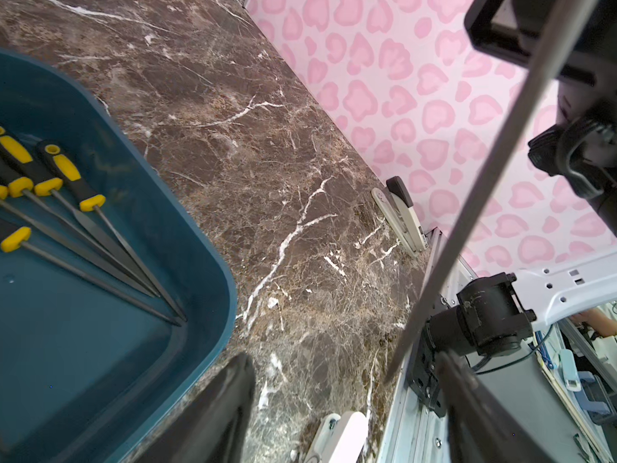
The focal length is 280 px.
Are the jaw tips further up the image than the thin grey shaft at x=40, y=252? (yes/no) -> No.
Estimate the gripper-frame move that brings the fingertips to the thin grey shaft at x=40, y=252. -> Left: 21.2 cm / down: 2.6 cm / forward: 10.0 cm.
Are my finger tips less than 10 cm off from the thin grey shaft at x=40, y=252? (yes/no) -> No.
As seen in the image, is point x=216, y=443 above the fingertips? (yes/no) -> No.
